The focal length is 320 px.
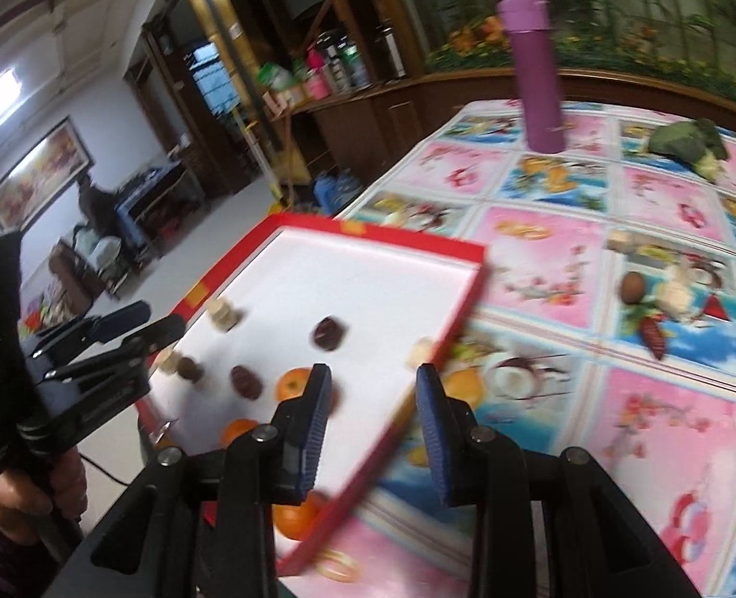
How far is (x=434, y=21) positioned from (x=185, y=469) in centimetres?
161.2

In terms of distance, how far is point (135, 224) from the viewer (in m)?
2.68

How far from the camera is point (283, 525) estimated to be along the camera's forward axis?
0.14 m

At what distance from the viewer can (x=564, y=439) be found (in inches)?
5.62

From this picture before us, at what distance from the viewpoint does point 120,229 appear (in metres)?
2.64

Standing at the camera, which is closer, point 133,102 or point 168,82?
point 168,82

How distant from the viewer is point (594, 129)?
35.7cm

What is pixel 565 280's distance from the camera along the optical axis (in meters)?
0.22

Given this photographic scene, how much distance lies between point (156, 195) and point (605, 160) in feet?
12.31

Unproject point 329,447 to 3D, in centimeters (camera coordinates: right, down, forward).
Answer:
(-2.4, 9.2, 18.4)

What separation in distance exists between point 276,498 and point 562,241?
0.925ft

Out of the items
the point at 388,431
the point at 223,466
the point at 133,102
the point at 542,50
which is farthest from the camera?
the point at 133,102

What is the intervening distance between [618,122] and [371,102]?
1201 mm

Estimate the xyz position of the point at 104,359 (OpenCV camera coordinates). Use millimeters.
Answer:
(-144, 34, 129)

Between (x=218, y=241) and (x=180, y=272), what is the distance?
17.31 inches

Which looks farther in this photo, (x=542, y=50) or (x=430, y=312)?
(x=542, y=50)

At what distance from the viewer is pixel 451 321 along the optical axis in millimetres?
194

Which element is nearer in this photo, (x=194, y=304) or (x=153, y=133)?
(x=194, y=304)

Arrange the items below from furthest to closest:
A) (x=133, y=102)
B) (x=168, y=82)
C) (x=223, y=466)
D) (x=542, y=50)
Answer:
(x=133, y=102), (x=168, y=82), (x=542, y=50), (x=223, y=466)

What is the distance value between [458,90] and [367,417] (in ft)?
4.64

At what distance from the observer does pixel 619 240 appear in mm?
198

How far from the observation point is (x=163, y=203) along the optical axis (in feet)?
11.31

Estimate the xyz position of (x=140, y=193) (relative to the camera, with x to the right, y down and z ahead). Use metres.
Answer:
(-2.438, -1.117, 2.664)
